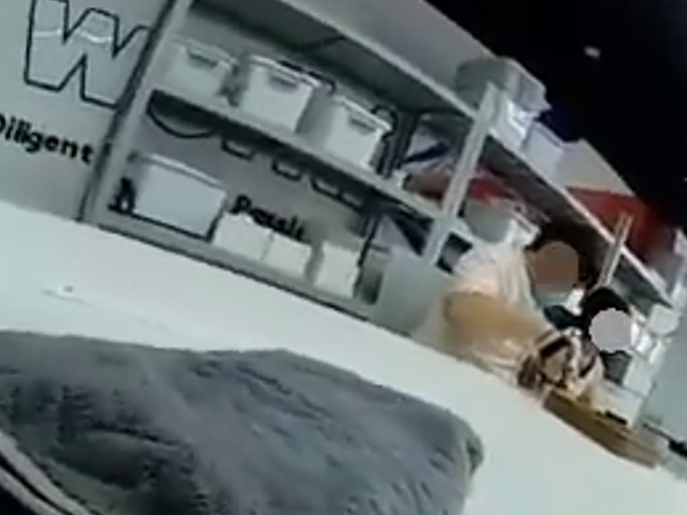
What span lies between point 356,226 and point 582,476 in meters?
2.687

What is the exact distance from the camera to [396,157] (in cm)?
330.1

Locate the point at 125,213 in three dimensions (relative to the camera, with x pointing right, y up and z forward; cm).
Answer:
(-87.6, 20.3, 219.1)

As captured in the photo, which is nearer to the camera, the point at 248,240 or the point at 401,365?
the point at 401,365

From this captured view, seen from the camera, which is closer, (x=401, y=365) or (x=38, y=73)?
(x=401, y=365)

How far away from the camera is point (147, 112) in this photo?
254.9 centimetres

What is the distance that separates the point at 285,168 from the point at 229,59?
32.25 inches

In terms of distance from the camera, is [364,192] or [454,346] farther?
[364,192]

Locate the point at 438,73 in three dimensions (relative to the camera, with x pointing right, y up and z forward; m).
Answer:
(0.637, 1.170, 3.395)

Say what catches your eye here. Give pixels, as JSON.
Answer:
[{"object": "grey towel", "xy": [197, 471]}]

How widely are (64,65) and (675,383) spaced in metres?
5.624

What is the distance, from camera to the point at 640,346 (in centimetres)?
429.0

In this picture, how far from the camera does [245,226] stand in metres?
2.447

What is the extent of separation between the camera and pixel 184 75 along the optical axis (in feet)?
7.181

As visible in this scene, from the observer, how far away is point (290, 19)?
2.401 metres

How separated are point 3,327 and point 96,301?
0.150m

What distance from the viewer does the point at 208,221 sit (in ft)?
8.008

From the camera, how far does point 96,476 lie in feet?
0.459
